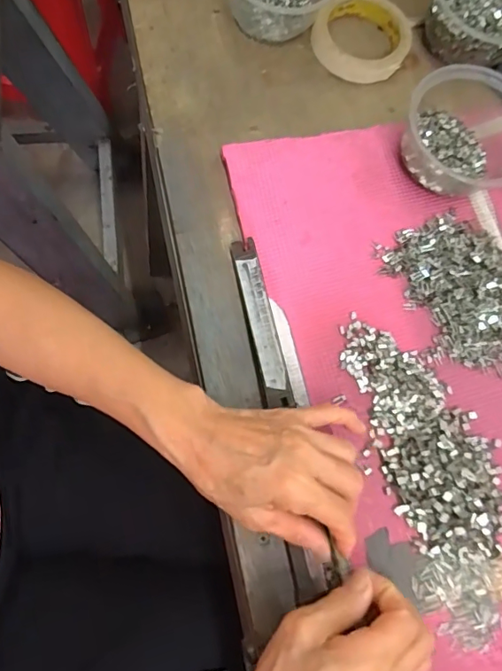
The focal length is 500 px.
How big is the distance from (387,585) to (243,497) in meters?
0.111

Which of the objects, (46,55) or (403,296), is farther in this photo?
(46,55)

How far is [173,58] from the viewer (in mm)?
456

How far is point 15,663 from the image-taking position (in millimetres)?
485

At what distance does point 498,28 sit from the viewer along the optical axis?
47.3 centimetres

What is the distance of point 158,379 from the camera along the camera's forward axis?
355 mm

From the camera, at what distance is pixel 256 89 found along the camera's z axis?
0.469m

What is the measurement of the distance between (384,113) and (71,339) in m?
0.372

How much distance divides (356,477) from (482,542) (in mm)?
122

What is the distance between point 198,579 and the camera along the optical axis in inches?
21.37

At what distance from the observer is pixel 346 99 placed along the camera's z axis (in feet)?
1.596

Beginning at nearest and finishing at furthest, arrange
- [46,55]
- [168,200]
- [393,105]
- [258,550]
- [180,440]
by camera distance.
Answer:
[180,440] < [258,550] < [168,200] < [393,105] < [46,55]

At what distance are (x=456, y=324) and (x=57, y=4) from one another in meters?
0.905

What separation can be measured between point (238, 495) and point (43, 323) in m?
0.177

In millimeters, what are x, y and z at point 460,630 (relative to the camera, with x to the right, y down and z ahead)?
(145, 205, 398)

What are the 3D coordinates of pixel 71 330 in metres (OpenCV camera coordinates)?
(-0.130, -0.005, 0.349)

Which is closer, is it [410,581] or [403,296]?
[410,581]

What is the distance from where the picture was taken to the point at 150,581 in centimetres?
53.9

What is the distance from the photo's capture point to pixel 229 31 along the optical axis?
47.6cm

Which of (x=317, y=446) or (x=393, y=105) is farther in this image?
(x=393, y=105)

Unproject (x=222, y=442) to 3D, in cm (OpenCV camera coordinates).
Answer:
(-2.1, 6.8, 34.0)

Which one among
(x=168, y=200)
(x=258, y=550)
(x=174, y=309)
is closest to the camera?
(x=258, y=550)

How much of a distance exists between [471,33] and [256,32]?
0.205 metres
